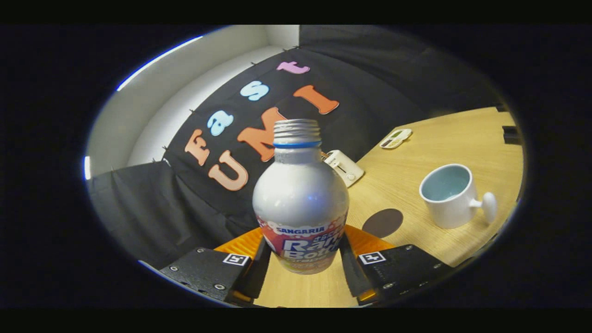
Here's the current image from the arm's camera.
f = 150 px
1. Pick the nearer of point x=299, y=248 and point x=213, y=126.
Point x=299, y=248
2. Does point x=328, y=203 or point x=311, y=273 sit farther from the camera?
Point x=311, y=273
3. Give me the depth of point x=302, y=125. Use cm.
About 8.2 centimetres
